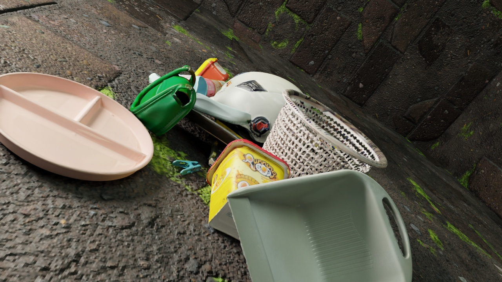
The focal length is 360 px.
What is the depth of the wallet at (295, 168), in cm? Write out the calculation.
Edges: (276, 155), (311, 174)
Real size parallel to the image plane ≈ 10.0 cm
Apparent size = √((311 - 276)² + (174 - 155)²) = 40 px
Distance = focal length · real size / apparent size = 360 · 10.0 / 40 = 90.0 cm
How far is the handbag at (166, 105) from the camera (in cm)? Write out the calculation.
Edges: (140, 121), (194, 72)
Real size parallel to the image plane ≈ 13.3 cm
Apparent size = √((194 - 140)² + (121 - 72)²) = 73 px
Distance = focal length · real size / apparent size = 360 · 13.3 / 73 = 65.6 cm
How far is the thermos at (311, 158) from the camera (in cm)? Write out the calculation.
Edges: (266, 140), (356, 161)
Real size parallel to the image plane ≈ 22.7 cm
Apparent size = √((356 - 266)² + (161 - 140)²) = 92 px
Distance = focal length · real size / apparent size = 360 · 22.7 / 92 = 88.8 cm
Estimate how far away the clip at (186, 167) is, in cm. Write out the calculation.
Edges: (172, 164), (201, 166)
Real size parallel to the image plane ≈ 5.0 cm
Apparent size = √((201 - 172)² + (166 - 164)²) = 29 px
Distance = focal length · real size / apparent size = 360 · 5.0 / 29 = 62.1 cm
